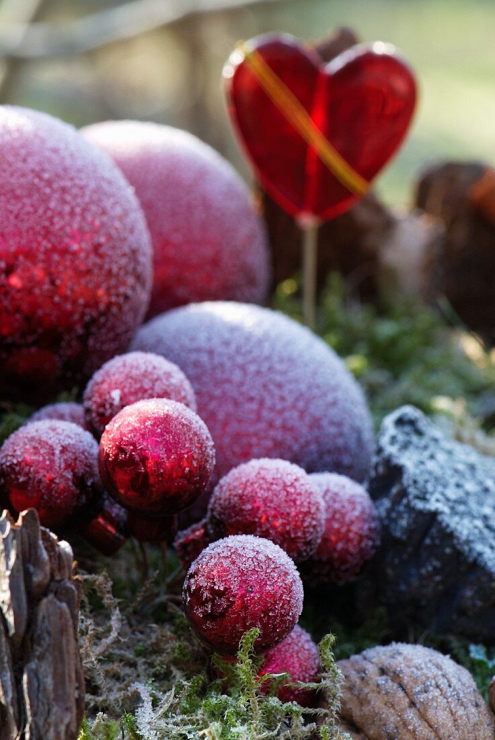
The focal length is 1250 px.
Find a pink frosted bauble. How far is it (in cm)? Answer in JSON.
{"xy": [265, 387], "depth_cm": 27.9}
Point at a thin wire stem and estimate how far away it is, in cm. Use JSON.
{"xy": [309, 273], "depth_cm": 34.8}
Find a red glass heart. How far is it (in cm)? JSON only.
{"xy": [318, 119], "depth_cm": 33.1}
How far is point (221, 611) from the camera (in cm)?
22.6
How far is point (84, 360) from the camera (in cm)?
28.3
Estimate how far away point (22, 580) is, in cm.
21.4
